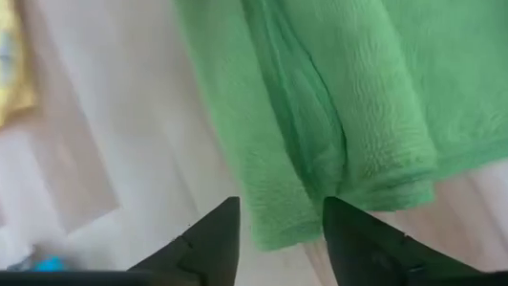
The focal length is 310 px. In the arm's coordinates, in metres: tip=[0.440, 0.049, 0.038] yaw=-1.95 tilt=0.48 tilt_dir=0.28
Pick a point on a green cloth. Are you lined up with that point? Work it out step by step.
Green cloth: pixel (377, 81)
Where the gripper would land: (288, 201)
Error right in the picture ≈ 0.033 m
Error up in the picture ≈ 0.043 m
Picture right, in the arm's axes = (cos(yaw), sin(yaw)) = (cos(-1.95), sin(-1.95)) = (-0.370, -0.929)
Picture up, in the arm's axes = (-sin(yaw), cos(yaw)) = (0.929, -0.370)
Move = error right × picture right + error up × picture up = 0.033 × (-0.370, -0.929) + 0.043 × (0.929, -0.370) = (0.028, -0.047) m
Target = tip + move = (0.440, 0.049) + (0.028, -0.047) = (0.468, 0.002) m
Distance to move = √(0.028² + (-0.047)²) = 0.055 m
Lined up (within 0.02 m)? 0.055 ≥ 0.02, so no
